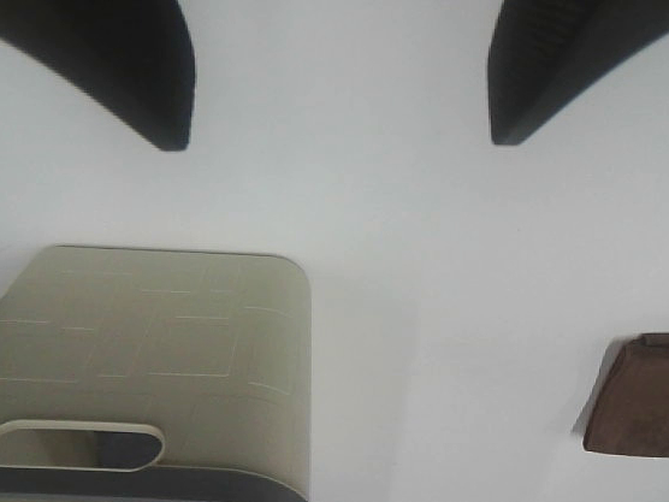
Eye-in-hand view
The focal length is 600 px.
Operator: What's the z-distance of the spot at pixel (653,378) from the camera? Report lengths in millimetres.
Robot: 505
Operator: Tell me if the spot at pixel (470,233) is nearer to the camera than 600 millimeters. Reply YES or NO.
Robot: YES
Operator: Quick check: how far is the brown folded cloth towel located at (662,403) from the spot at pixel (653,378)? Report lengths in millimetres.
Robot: 38
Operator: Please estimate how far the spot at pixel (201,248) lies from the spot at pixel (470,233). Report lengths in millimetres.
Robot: 204
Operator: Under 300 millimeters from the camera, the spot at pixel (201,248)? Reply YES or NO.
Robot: NO
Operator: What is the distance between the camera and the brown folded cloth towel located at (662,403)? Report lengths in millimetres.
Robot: 526
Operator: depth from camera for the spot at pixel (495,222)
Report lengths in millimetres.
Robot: 436
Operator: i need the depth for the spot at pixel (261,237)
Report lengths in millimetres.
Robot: 454
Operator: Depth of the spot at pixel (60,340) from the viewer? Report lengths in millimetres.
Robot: 370
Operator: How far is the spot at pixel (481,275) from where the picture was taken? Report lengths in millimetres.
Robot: 468
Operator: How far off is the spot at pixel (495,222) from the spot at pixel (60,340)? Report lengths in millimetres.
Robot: 299
